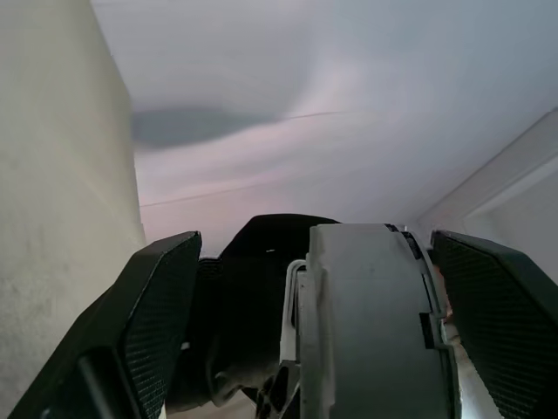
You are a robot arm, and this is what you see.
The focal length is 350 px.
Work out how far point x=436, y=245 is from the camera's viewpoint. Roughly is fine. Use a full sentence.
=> The camera depth at point x=436, y=245 is 11 cm.
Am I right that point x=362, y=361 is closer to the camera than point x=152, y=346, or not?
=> No
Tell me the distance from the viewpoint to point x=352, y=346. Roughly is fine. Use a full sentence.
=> Point x=352, y=346 lies at roughly 9 cm from the camera.
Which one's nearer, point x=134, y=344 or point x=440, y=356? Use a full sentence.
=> Of the two, point x=134, y=344 and point x=440, y=356, the one nearest the camera is point x=134, y=344.
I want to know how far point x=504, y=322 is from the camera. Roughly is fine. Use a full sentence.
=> From the lens, point x=504, y=322 is about 7 cm away.
